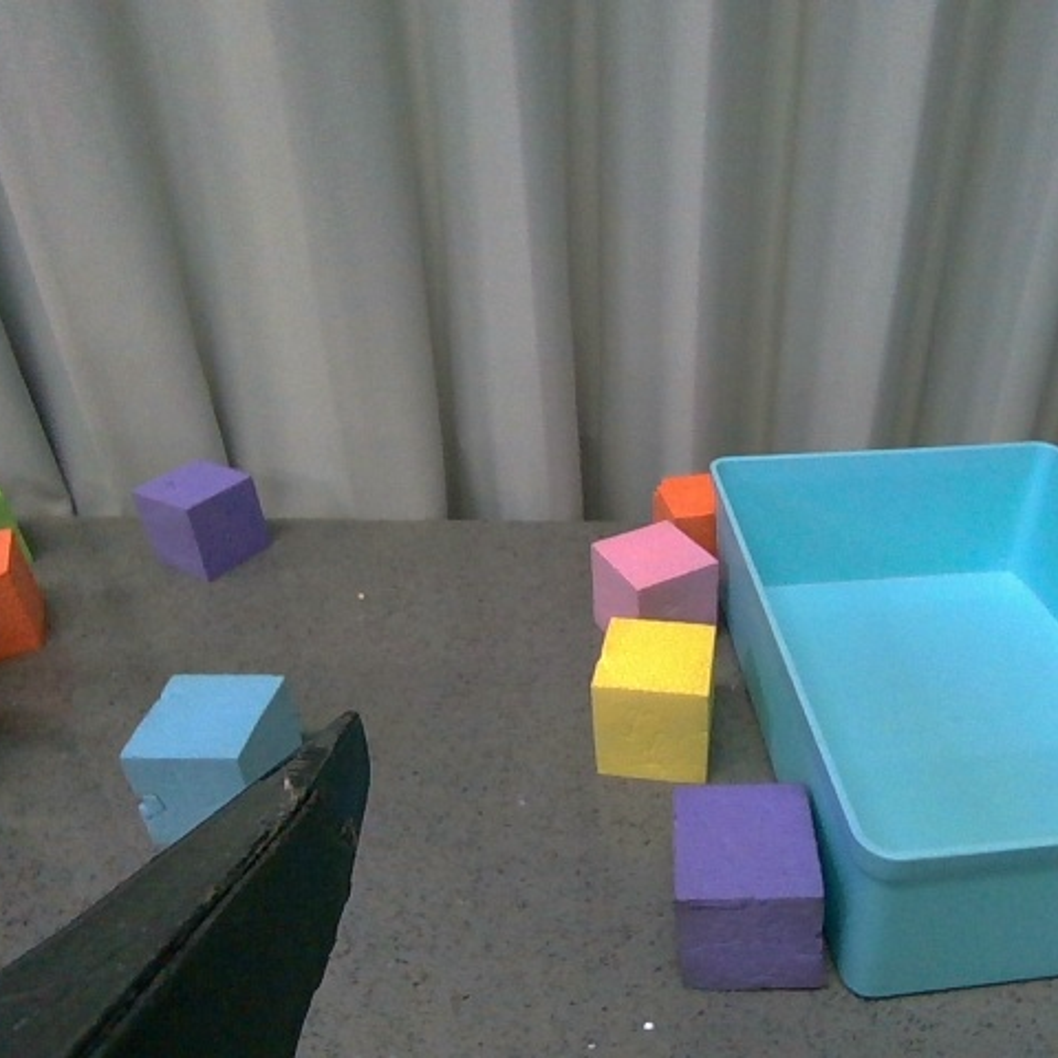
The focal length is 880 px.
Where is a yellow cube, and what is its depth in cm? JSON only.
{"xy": [653, 677], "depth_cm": 43.9}
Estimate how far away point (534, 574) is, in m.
0.644
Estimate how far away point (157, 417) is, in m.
0.666
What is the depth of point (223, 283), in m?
0.644
